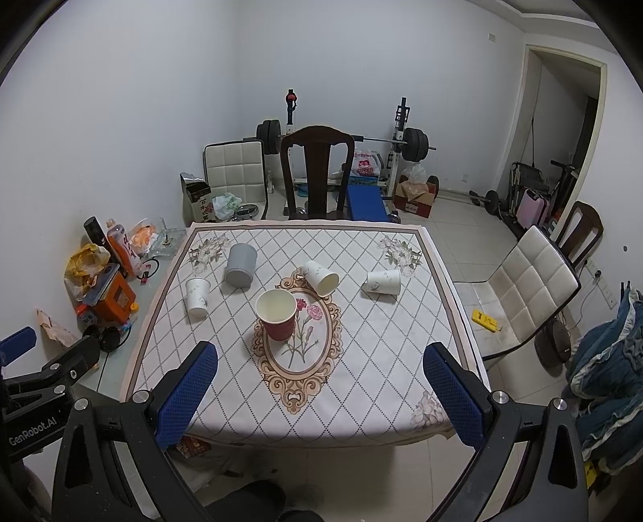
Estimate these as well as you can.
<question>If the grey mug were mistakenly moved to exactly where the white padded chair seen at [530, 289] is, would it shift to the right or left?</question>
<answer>Right.</answer>
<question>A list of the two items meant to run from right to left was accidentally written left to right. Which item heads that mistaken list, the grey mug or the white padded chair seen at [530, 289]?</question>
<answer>The grey mug.</answer>
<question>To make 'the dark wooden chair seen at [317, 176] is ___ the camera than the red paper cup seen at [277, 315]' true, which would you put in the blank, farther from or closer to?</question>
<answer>Farther from.</answer>
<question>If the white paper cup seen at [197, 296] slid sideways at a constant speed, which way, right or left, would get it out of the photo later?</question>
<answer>Right.</answer>
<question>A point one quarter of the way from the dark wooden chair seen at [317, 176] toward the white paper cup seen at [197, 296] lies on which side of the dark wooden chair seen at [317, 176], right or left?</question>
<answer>Left.</answer>
